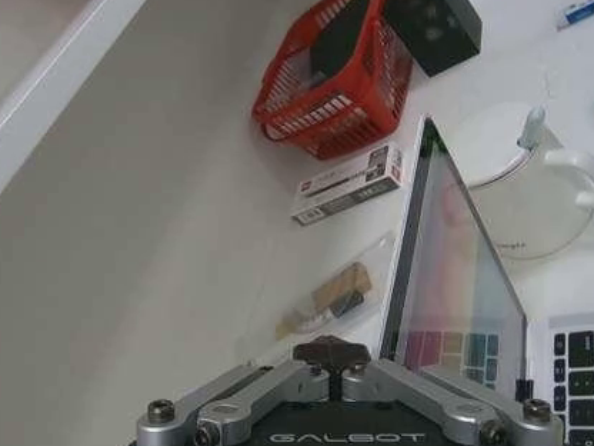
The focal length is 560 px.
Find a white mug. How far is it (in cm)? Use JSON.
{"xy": [537, 190], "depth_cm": 40.0}
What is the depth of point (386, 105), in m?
0.679
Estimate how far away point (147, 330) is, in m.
0.557
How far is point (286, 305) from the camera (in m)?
0.630
